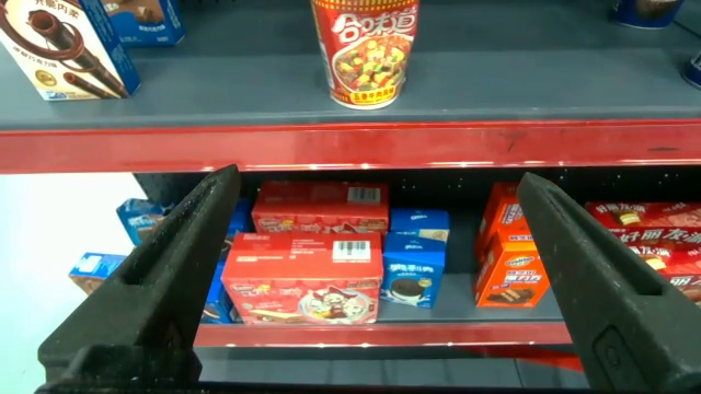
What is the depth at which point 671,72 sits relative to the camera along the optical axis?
0.363 meters

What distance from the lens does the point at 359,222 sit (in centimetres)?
59.7

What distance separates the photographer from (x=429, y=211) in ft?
2.035

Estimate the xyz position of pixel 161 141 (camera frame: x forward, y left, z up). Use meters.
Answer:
(0.319, 0.173, 0.055)

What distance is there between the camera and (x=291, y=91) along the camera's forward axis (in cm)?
34.9

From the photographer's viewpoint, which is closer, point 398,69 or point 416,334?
point 398,69

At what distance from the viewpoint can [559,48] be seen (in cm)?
40.8

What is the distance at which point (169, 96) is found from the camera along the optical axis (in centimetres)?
34.8

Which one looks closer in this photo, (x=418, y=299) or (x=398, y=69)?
(x=398, y=69)

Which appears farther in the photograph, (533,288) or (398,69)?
(533,288)

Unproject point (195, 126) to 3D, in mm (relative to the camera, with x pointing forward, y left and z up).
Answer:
(317, 140, 68)

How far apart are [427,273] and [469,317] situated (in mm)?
142

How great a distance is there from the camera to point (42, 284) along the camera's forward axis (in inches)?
40.99

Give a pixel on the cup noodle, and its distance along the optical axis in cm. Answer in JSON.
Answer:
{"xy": [366, 49], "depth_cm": 28.2}

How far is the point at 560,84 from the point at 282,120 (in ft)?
0.899

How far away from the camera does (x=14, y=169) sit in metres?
0.329

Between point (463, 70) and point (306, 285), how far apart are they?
356mm

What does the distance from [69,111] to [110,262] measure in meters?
0.402
